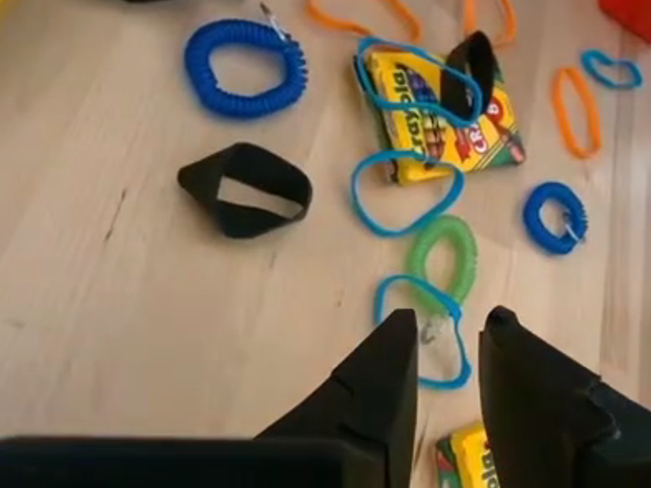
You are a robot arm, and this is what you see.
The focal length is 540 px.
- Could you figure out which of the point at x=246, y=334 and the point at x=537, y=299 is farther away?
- the point at x=537, y=299
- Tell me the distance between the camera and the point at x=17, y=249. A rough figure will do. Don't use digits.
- nineteen centimetres
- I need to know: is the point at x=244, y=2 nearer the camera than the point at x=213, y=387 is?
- nope
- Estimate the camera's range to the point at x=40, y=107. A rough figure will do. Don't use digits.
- twenty-one centimetres
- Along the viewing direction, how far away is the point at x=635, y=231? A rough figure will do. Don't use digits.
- thirty-eight centimetres
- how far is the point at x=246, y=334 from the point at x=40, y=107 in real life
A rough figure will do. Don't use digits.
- eleven centimetres
